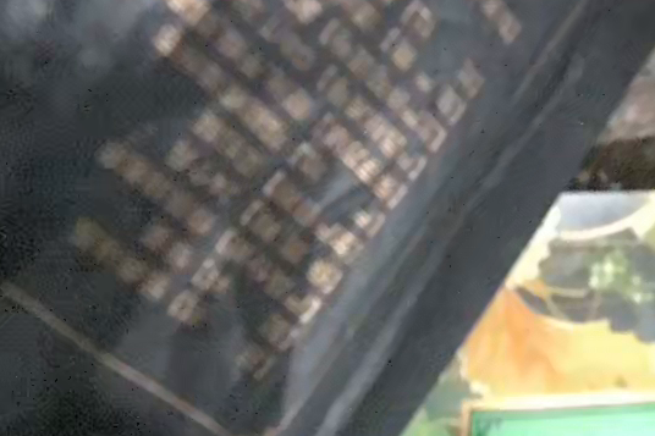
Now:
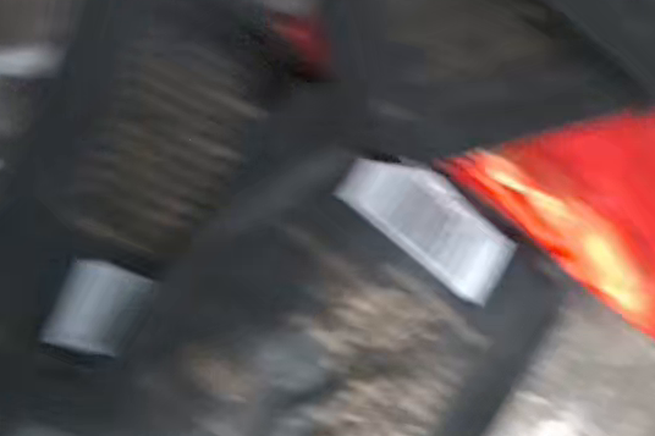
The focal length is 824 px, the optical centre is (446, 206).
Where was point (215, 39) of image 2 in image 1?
out of view
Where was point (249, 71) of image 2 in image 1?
out of view
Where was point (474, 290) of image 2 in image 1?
out of view
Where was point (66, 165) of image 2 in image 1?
out of view
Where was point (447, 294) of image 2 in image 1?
out of view
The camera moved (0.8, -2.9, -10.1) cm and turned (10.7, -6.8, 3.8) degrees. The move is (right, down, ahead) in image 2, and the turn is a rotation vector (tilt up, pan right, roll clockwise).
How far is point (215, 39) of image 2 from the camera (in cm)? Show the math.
Same point in image 1: out of view, so can't triangulate
Estimated depth: about 16.5 cm
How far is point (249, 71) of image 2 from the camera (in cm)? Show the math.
Same point in image 1: out of view, so can't triangulate
Estimated depth: about 16.7 cm
